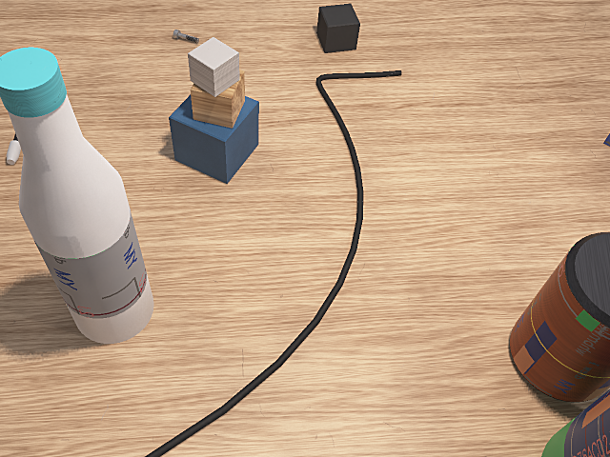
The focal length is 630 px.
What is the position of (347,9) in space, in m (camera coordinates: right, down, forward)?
(0.043, -0.226, 0.650)

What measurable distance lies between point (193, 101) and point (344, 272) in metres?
0.18

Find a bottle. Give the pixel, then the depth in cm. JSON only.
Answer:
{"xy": [73, 203], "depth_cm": 33.1}

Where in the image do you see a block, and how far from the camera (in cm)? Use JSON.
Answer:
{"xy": [214, 141], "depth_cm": 51.0}

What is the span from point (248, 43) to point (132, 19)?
0.13 meters

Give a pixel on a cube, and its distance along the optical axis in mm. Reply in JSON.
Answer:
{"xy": [219, 105], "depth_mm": 493}

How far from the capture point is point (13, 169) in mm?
542

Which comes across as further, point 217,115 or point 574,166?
point 574,166

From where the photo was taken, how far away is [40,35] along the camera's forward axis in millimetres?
650

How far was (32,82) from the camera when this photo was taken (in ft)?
0.91

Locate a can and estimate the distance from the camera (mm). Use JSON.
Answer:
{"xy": [596, 316], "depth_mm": 371}

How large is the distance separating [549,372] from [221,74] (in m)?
0.32

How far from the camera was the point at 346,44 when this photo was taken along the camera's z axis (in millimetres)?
656

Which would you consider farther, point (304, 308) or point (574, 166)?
point (574, 166)

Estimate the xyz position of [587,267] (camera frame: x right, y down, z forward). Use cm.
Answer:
(17.0, 2.3, 38.7)

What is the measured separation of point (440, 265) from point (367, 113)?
0.18 m

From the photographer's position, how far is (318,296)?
19.23 inches

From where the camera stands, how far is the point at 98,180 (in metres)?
0.34

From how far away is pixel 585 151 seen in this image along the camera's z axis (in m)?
0.60

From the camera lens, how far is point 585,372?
0.41 metres
